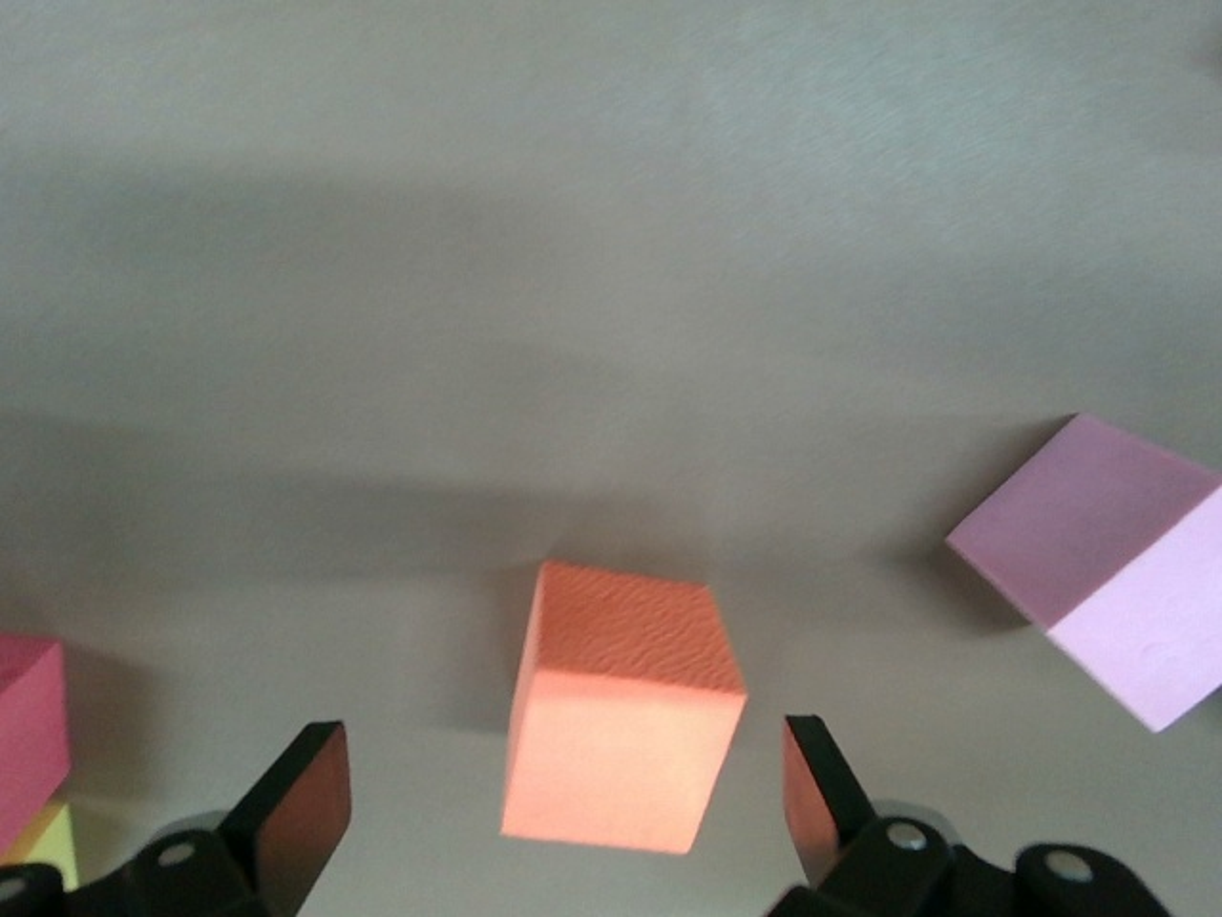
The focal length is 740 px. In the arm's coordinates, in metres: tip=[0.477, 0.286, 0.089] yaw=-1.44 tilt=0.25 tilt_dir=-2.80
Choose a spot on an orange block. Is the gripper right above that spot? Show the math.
Orange block: at (631, 696)
Where the gripper would land: (565, 540)
Offset right in the image ≈ 0.018 m
Offset up in the image ≈ -0.019 m
Image right, in the arm's axes = (cos(yaw), sin(yaw)) = (cos(-1.44), sin(-1.44)) = (0.130, -0.991)
Image up, in the arm's axes = (-sin(yaw), cos(yaw)) = (0.991, 0.130)
Move = offset right × image right + offset up × image up = 0.018 × (0.130, -0.991) + (-0.019) × (0.991, 0.130) = (-0.016, -0.020) m
New position = tip + move = (0.477, 0.286) + (-0.016, -0.020) = (0.461, 0.266) m
Distance to move = √((-0.016)² + (-0.020)²) = 0.026 m
Lined up (within 0.02 m)? 0.026 ≥ 0.02, so no
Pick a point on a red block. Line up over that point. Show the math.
Red block: at (31, 660)
Where the gripper would land: (565, 540)
Offset right in the image ≈ -0.174 m
Offset up in the image ≈ -0.030 m
Image right, in the arm's axes = (cos(yaw), sin(yaw)) = (cos(-1.44), sin(-1.44)) = (0.130, -0.991)
Image up, in the arm's axes = (-sin(yaw), cos(yaw)) = (0.991, 0.130)
Move = offset right × image right + offset up × image up = -0.174 × (0.130, -0.991) + (-0.030) × (0.991, 0.130) = (-0.052, 0.169) m
New position = tip + move = (0.477, 0.286) + (-0.052, 0.169) = (0.425, 0.455) m
Distance to move = √((-0.052)² + 0.169²) = 0.177 m
Lined up before moving (within 0.02 m)? 0.177 ≥ 0.02, so no
